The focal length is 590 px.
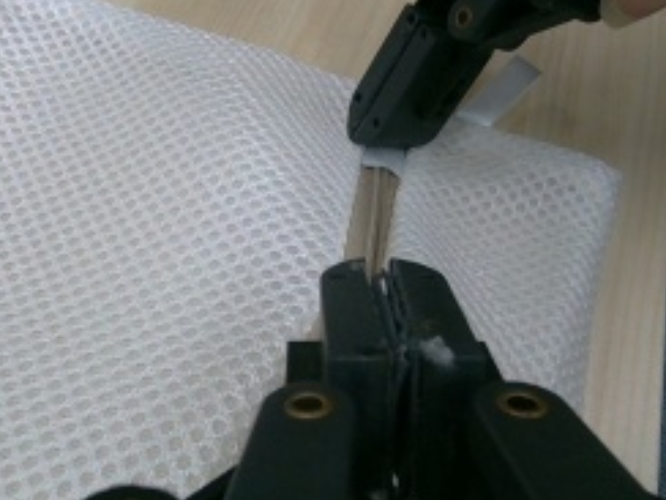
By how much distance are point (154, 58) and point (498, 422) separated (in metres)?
0.163

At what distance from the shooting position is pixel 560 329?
15.7 centimetres

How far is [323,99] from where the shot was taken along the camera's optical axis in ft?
0.609

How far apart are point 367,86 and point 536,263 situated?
6.8cm

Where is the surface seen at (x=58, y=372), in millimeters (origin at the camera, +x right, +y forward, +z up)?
(-66, 140, -29)

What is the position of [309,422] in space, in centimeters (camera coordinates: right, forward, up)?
(-0.3, 6.9, -2.0)

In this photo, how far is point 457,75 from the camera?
6.15 inches

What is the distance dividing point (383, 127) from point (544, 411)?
0.366ft

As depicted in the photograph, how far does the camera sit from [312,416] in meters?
0.070

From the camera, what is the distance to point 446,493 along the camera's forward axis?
7.6 centimetres

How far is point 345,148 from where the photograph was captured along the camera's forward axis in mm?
177

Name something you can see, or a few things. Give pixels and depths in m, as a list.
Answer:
- zipper (378, 209): 0.169 m

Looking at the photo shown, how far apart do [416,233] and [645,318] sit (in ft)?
0.236

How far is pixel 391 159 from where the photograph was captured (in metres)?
0.178

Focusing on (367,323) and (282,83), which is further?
(282,83)

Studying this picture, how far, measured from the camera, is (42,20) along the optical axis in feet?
0.620

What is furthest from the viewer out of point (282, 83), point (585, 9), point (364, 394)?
point (282, 83)

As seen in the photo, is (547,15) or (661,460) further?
(661,460)
